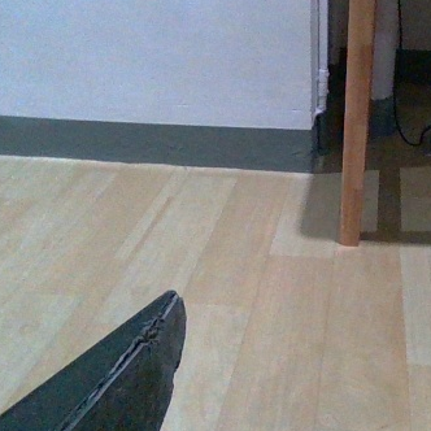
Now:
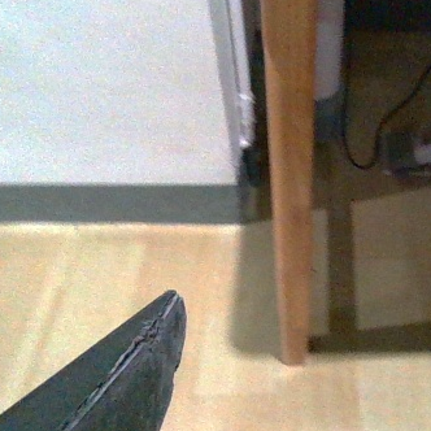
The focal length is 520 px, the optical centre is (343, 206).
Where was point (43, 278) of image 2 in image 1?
hidden
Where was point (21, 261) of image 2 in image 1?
hidden
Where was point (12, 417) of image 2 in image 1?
on the gripper
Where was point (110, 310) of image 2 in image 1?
out of view
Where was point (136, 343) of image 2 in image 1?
on the gripper
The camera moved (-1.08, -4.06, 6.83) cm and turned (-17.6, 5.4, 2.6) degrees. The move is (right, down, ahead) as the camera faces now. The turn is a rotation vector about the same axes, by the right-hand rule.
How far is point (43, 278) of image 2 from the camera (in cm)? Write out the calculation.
Same point in image 1: hidden, so can't triangulate
Depth by eye ≈ 88.7 cm
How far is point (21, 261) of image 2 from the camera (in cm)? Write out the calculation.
Same point in image 1: hidden, so can't triangulate
Depth by eye ≈ 90.5 cm
